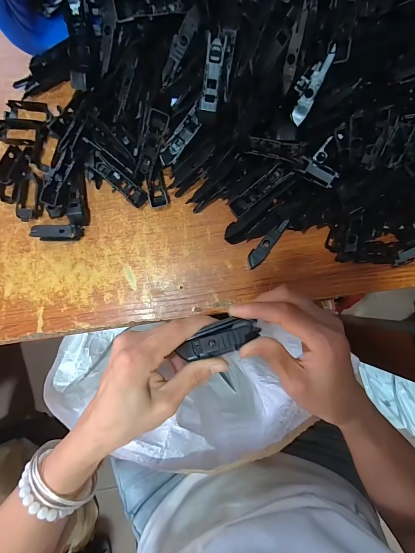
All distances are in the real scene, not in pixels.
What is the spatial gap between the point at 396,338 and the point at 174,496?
1.374 ft

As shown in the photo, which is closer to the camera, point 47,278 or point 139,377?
point 139,377

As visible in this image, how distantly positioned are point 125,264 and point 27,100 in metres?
0.210

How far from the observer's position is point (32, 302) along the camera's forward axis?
30.7 cm

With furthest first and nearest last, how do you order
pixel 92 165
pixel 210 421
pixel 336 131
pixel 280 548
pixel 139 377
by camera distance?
1. pixel 210 421
2. pixel 92 165
3. pixel 336 131
4. pixel 280 548
5. pixel 139 377

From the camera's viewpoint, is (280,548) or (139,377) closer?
(139,377)

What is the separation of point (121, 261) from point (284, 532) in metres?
0.287

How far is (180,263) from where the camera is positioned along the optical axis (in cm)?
31.4

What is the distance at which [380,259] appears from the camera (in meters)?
0.308

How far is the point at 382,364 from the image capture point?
1.766 ft

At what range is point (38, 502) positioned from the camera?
23.0 cm

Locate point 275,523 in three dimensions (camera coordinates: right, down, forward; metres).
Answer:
(0.060, 0.217, 0.255)

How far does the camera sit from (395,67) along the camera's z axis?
0.267m

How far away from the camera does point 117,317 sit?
1.009 ft

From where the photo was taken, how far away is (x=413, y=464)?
0.899 ft

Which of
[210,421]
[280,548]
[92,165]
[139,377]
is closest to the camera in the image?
[139,377]

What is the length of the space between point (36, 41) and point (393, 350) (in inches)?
25.79

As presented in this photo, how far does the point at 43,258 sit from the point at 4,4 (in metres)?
0.234

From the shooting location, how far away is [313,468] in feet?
1.142

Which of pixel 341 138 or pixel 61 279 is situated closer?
pixel 341 138

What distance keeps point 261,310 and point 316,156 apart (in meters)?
0.171

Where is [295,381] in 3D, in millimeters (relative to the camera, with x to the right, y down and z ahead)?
(66, 79, 216)

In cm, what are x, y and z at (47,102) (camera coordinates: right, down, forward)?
(-17.7, -19.2, 32.1)
